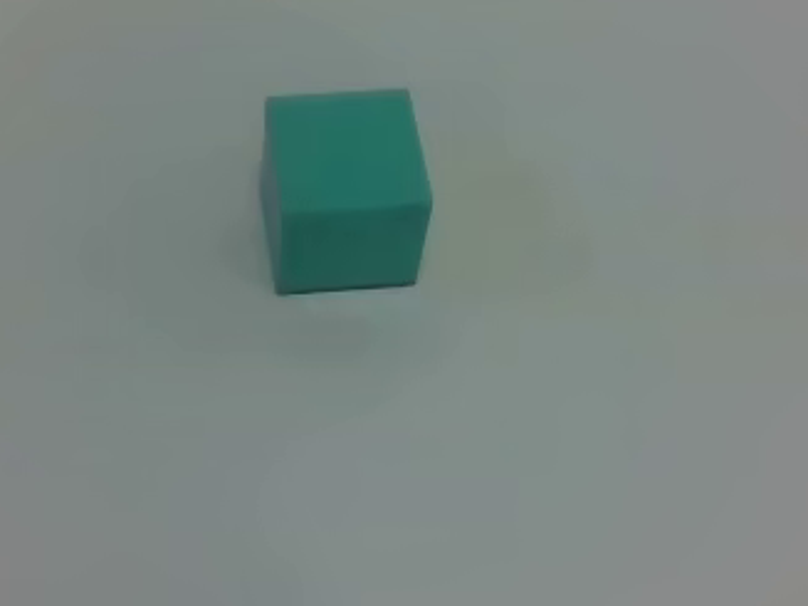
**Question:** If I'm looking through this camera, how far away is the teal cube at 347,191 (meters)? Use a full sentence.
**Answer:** Along the camera's viewing axis, the teal cube at 347,191 is 0.342m out.

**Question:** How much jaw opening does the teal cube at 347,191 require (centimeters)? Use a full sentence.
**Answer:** The teal cube at 347,191 measures 4.0cm across.

